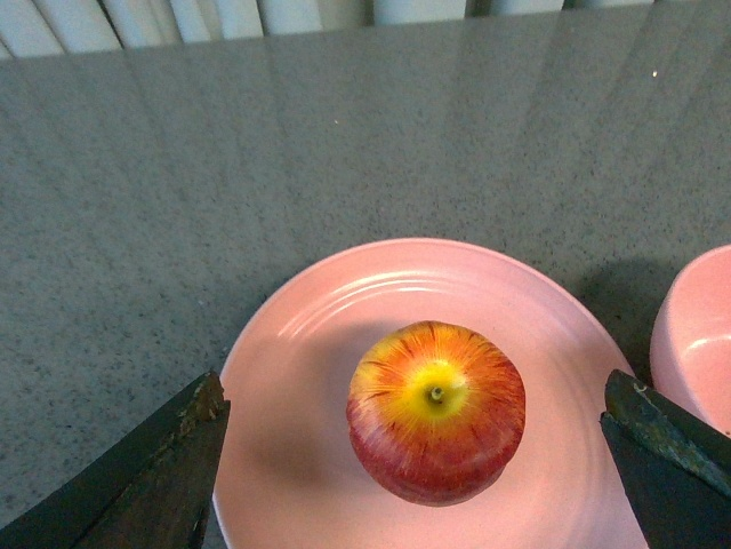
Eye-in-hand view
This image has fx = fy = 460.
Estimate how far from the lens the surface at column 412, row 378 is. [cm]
17.1 centimeters or so.

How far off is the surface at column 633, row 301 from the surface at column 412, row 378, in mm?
I get 175 millimeters.

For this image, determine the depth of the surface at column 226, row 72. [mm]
I'd say 421 millimeters.

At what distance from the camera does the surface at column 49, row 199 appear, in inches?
I'd say 12.7 inches.

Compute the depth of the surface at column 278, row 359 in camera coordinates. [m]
Approximately 0.231 meters.

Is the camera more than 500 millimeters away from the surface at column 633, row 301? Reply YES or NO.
NO.

